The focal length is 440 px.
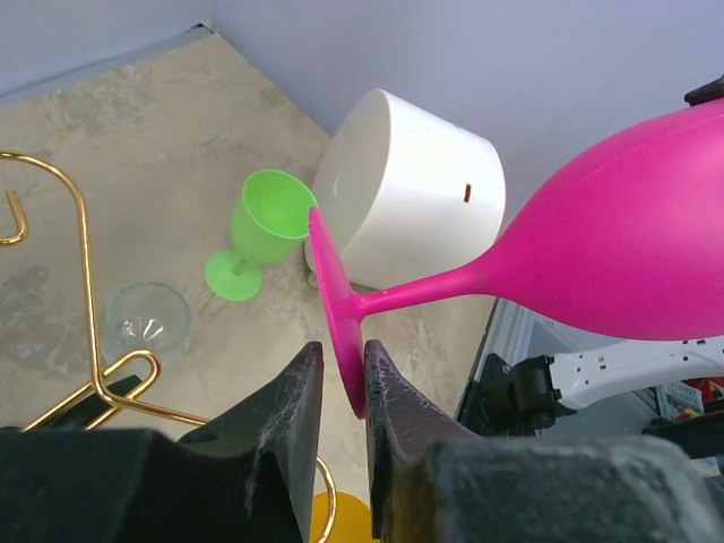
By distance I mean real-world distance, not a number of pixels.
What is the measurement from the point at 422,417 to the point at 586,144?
28.32 inches

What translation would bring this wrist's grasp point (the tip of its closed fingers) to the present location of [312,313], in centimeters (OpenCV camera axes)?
(-6.8, 2.8, 46.2)

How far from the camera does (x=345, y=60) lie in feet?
2.462

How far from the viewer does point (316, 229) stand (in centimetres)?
15.2

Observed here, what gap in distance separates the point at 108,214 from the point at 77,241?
0.050m

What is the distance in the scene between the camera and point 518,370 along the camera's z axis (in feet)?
2.026

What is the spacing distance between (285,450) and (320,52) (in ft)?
2.652

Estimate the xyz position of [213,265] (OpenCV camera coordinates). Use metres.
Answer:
(-0.196, -0.013, 0.558)

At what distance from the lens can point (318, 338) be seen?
596 millimetres

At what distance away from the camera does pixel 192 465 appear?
0.041 metres

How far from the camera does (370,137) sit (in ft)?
1.679

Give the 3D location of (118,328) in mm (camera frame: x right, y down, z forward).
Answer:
(-247, 53, 432)

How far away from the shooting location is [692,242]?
0.123 metres

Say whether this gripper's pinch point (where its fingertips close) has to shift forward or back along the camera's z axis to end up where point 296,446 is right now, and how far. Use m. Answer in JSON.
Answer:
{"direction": "back", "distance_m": 0.068}

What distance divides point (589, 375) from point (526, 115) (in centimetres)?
40.3

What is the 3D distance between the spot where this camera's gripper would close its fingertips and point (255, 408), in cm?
6.2

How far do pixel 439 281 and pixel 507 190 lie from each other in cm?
68.0

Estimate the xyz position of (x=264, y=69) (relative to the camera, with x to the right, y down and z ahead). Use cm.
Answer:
(-19.5, -38.7, 82.2)

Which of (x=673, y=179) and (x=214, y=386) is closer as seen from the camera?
(x=673, y=179)

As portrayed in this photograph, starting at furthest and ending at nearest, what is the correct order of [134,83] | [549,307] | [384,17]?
[384,17]
[134,83]
[549,307]

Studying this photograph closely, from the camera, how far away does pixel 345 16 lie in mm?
706

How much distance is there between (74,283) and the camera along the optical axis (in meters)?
0.464

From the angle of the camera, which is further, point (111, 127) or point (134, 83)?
point (134, 83)

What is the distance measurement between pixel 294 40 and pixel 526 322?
67.3cm

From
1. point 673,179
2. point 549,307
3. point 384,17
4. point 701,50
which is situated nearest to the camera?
point 673,179

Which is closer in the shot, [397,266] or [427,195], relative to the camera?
[427,195]

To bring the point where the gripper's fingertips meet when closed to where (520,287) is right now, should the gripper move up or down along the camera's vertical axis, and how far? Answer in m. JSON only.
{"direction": "up", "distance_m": 0.021}
